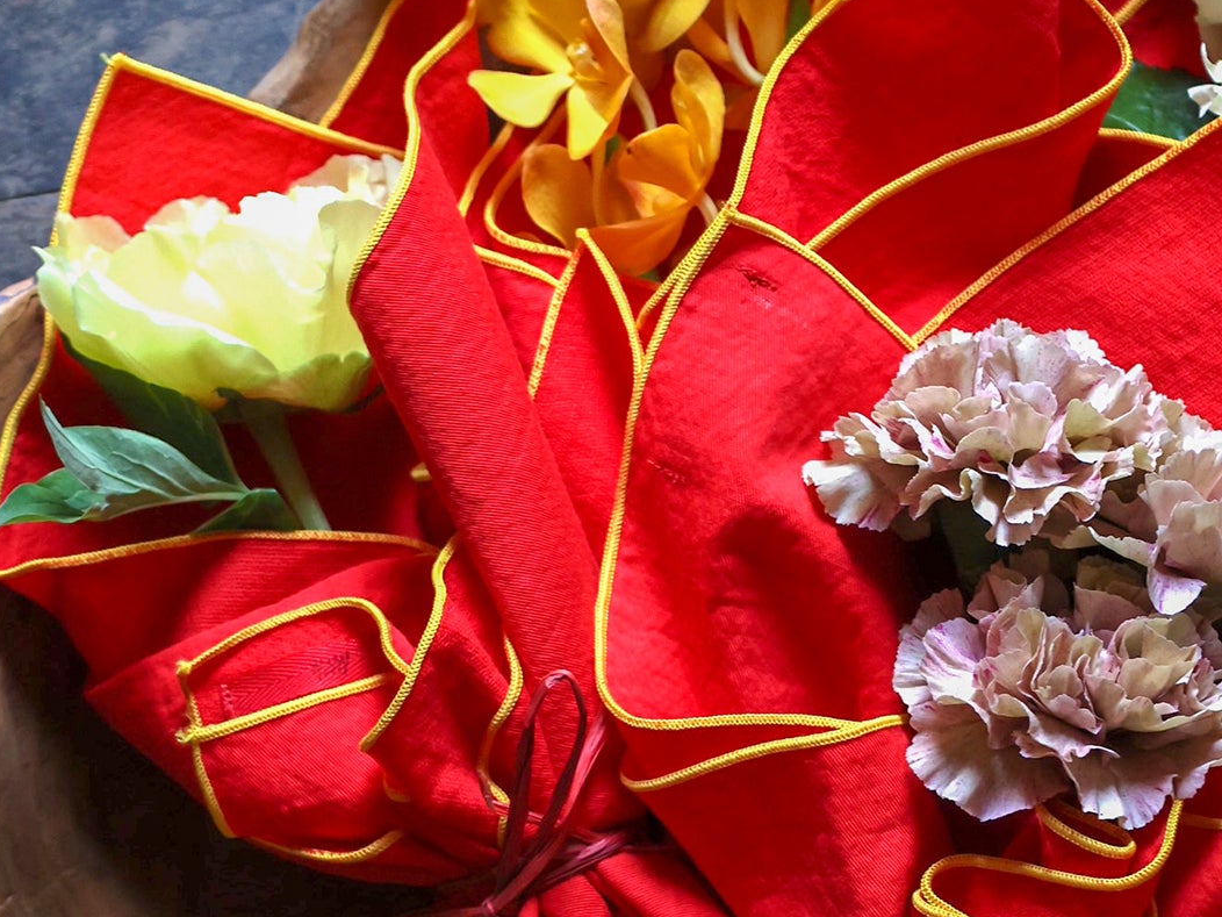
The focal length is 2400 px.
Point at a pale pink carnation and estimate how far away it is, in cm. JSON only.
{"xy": [996, 437], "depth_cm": 41.8}
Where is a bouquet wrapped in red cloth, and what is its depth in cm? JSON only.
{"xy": [777, 589], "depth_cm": 45.3}
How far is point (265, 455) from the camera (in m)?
0.492
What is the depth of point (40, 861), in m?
0.500
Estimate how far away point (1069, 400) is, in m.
0.423
